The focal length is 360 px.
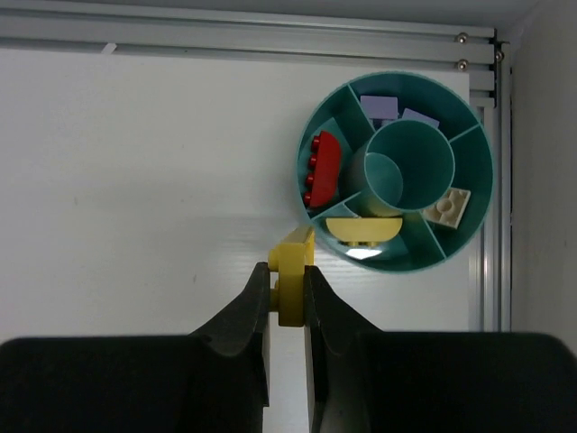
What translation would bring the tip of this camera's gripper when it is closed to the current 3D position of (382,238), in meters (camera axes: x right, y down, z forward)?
(0.073, -0.007, 0.138)

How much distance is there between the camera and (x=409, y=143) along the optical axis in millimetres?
269

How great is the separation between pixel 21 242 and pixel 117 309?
0.361 feet

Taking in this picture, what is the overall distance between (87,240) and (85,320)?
75 mm

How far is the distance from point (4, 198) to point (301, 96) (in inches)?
11.74

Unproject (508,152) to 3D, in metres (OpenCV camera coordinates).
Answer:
(0.234, -0.074, 0.384)

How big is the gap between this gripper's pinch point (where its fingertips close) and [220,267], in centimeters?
20.3

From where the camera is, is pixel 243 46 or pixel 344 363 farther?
pixel 243 46

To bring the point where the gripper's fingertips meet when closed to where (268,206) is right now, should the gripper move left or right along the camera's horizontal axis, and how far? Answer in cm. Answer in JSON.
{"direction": "left", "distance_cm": 2.3}

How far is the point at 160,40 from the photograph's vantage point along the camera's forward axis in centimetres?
36.0

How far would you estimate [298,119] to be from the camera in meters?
0.348

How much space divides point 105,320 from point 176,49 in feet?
0.913

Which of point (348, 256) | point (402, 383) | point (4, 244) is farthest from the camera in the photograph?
point (4, 244)

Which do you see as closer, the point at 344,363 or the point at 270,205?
the point at 344,363

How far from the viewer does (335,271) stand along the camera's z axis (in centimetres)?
34.5

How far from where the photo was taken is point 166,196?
1.110 ft

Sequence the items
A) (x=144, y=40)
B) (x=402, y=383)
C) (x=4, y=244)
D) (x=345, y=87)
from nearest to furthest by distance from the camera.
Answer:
(x=402, y=383), (x=345, y=87), (x=4, y=244), (x=144, y=40)

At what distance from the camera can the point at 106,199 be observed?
0.335 meters

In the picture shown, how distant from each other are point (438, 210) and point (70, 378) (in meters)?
0.292

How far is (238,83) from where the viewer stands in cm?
34.6

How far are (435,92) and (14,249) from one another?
394 mm

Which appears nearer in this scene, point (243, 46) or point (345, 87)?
point (345, 87)

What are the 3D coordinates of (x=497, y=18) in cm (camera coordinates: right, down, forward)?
(21.6, -21.6, 37.5)

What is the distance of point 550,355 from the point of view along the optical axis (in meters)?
0.033

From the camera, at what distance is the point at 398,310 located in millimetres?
347

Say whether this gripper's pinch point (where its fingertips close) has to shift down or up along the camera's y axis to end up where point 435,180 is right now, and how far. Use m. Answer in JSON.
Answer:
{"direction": "up", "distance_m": 0.050}

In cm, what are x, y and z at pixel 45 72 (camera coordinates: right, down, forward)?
(-23.9, -14.2, 33.6)
